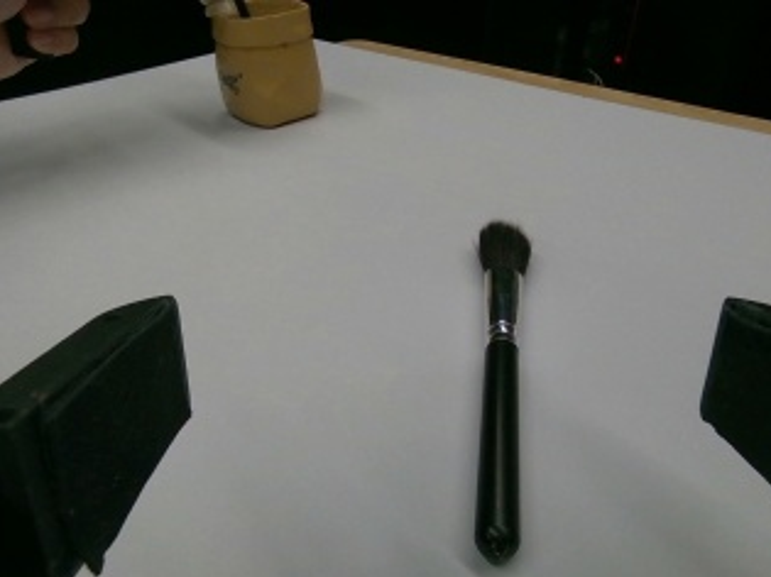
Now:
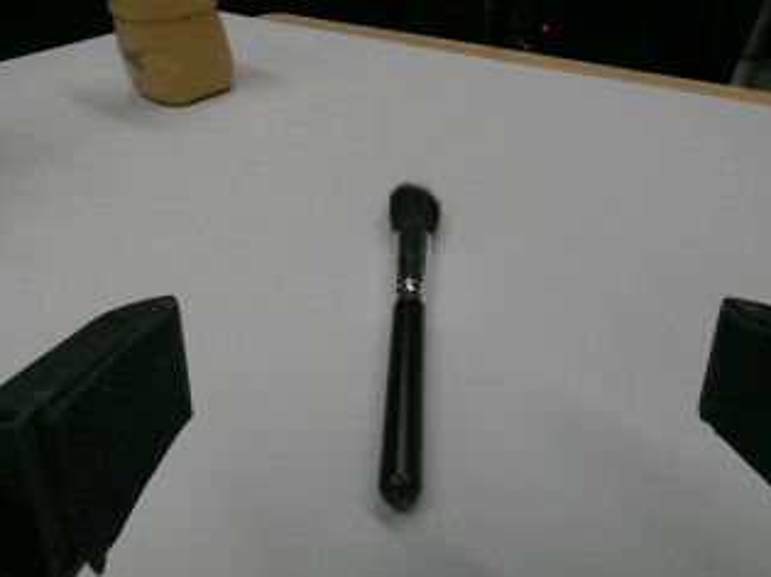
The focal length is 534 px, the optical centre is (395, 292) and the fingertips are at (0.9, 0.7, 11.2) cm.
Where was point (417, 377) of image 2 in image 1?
[512, 423]
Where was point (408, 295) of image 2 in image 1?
[502, 337]
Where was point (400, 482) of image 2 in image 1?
[498, 535]
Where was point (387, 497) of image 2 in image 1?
[484, 550]
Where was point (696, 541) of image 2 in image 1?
out of view
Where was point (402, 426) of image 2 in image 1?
[499, 475]
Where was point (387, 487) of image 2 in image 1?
[485, 539]
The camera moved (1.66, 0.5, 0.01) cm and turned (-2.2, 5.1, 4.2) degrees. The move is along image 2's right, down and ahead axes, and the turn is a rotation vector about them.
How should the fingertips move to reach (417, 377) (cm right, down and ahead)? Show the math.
In image 1: (512, 423)
Lens distortion: small
Corrected for the turn = (512, 423) rotated by (2.2, -5.1, -4.2) degrees = (471, 393)
Disparity in x = 471 - 417 = 54 px
Pixels from centre = 471 - 395 = 76 px
Depth = (focal length * move right - pixels from centre * move ahead) / disparity = (534 * 1.66 - 76 * 0.01) / 54 = (886.44 - 0.76) / 54 = 885.68 / 54 = 16.4 cm
Right of the camera = (x - centre x) * depth / focal length = (417 - 395) * 16.4 / 534 = 0.7 cm
Down from the camera = (y - centre y) * depth / focal length = (377 - 292) * 16.4 / 534 = 2.6 cm
From the fingertips = (right, down, depth) - fingertips = (0.7, 2.6, 16.4) - (0.9, 0.7, 11.2) = (-0.2, 1.9, 5.2) cm
Would closing now pinch that exact spot? no
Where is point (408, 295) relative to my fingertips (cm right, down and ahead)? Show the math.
In image 1: (502, 337)
Lens distortion: small
Corrected for the turn = (502, 337) rotated by (2.2, -5.1, -4.2) degrees = (455, 310)
Disparity in x = 455 - 408 = 47 px
Pixels from centre = 455 - 395 = 60 px
Depth = (focal length * move right - pixels from centre * move ahead) / disparity = (534 * 1.66 - 60 * 0.01) / 47 = (886.44 - 0.6) / 47 = 885.84 / 47 = 18.8 cm
Right of the camera = (x - centre x) * depth / focal length = (408 - 395) * 18.8 / 534 = 0.5 cm
Down from the camera = (y - centre y) * depth / focal length = (295 - 292) * 18.8 / 534 = 0.1 cm
From the fingertips = (right, down, depth) - fingertips = (0.5, 0.1, 18.8) - (0.9, 0.7, 11.2) = (-0.4, -0.6, 7.6) cm
Would closing now pinch that exact spot? no
